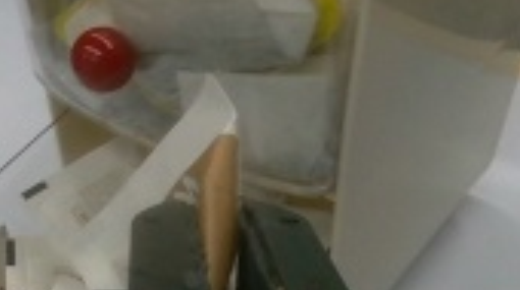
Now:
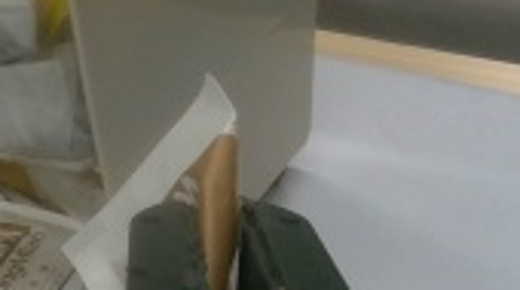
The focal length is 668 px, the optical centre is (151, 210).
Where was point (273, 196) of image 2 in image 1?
[444, 225]
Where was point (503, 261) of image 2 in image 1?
out of view
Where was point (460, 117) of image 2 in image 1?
out of view
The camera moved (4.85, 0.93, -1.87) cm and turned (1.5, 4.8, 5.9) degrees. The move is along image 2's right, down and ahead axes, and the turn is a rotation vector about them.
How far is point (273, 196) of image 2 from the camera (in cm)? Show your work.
Match in image 1: (444, 225)
Lens distortion: small
Without the rotation = (444, 225) rotated by (-1.5, -4.8, -5.9) degrees = (381, 215)
Disparity in x = 381 - 273 = 108 px
Pixels from centre = 381 - 151 = 230 px
Depth = (focal length * move right - pixels from centre * move ahead) / disparity = (668 * 4.85 - 230 * (-1.87)) / 108 = (3239.8 - (-430.1)) / 108 = 3669.9 / 108 = 34.0 cm
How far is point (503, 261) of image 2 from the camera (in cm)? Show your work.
Match in image 1: out of view, so can't triangulate
Estimated depth ~ 28.9 cm
